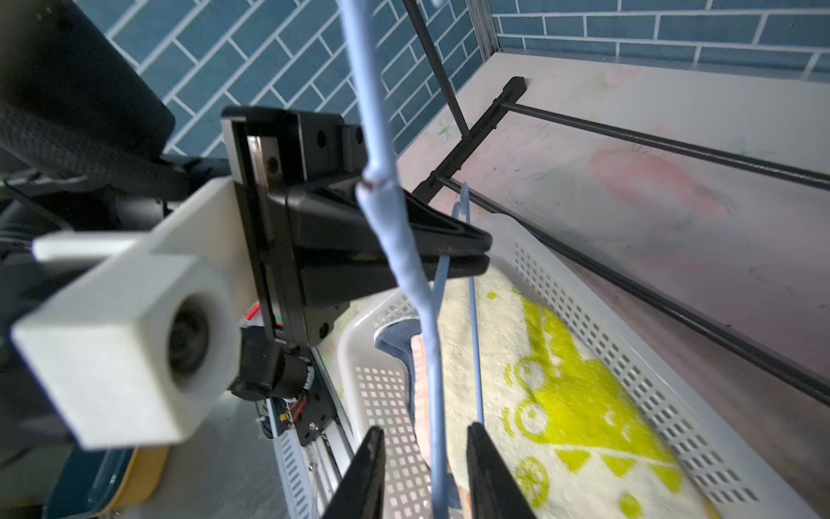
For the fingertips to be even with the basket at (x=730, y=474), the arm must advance 5.2 centimeters.
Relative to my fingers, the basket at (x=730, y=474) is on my right.
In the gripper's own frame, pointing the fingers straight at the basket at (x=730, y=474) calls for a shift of 20.2 centimeters right and 10.8 centimeters down.
